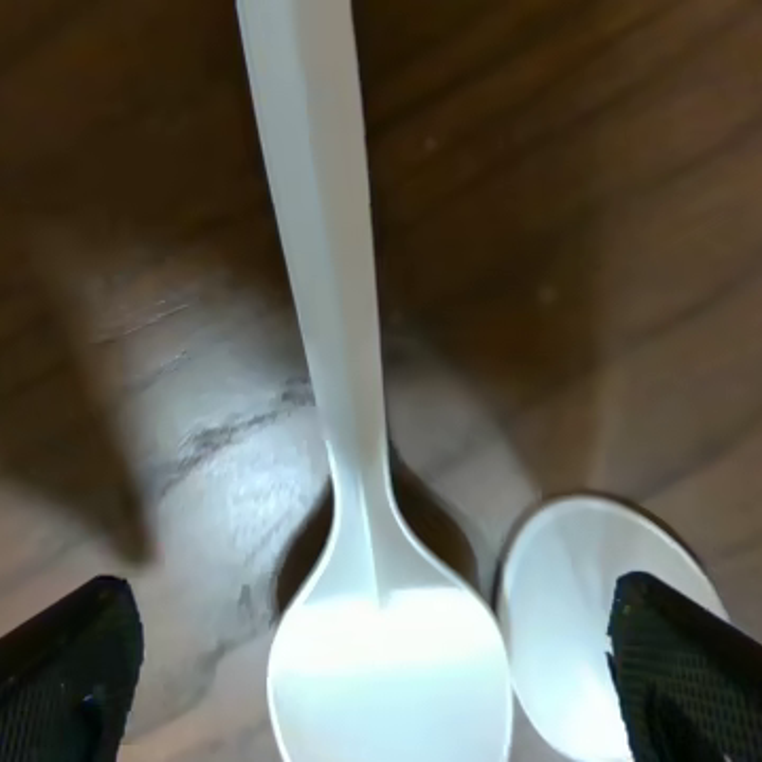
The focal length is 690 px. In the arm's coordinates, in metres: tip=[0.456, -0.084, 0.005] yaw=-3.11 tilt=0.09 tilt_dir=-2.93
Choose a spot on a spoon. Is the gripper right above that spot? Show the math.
Spoon: pixel (390, 665)
Going straight down, the gripper lands at: (354, 576)
Offset right in the image ≈ 0.006 m
Offset up in the image ≈ -0.018 m
Image right, in the arm's axes = (cos(yaw), sin(yaw)) = (cos(-3.11), sin(-3.11)) = (-1.000, -0.032)
Image up, in the arm's axes = (-sin(yaw), cos(yaw)) = (0.032, -1.000)
Move = offset right × image right + offset up × image up = 0.006 × (-1.000, -0.032) + (-0.018) × (0.032, -1.000) = (-0.007, 0.018) m
Goal = tip + move = (0.456, -0.084) + (-0.007, 0.018) = (0.449, -0.066) m
Distance to move = √((-0.007)² + 0.018²) = 0.019 m
Lined up (within 0.02 m)? 0.019 < 0.02, so yes
